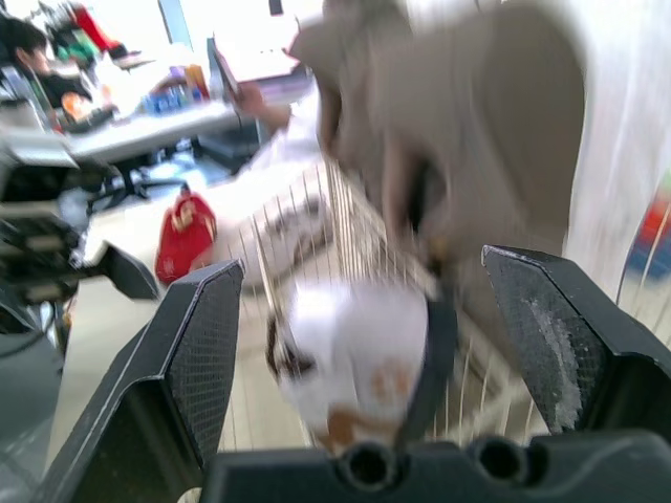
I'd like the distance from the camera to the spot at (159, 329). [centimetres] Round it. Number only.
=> 7
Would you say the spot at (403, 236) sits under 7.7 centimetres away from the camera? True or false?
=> False.
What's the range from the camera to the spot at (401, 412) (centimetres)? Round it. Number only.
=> 15
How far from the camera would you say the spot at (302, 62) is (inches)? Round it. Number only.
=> 9
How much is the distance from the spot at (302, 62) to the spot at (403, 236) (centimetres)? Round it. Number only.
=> 13
